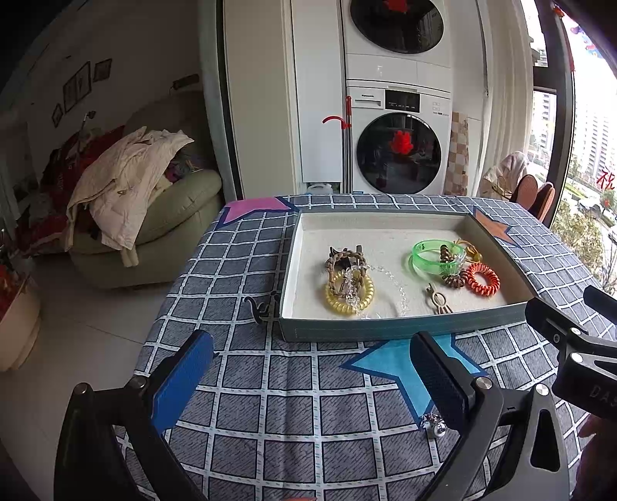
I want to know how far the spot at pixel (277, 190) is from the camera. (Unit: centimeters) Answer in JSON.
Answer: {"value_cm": 109}
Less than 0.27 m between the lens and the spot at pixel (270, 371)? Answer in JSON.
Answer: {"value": true}
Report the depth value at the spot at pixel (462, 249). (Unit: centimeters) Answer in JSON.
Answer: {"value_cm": 27}
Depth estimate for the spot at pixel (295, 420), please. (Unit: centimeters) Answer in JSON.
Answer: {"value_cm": 15}
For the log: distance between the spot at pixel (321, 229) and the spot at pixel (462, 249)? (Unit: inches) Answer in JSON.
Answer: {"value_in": 8}
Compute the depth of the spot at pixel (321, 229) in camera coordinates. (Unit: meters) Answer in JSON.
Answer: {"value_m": 0.37}
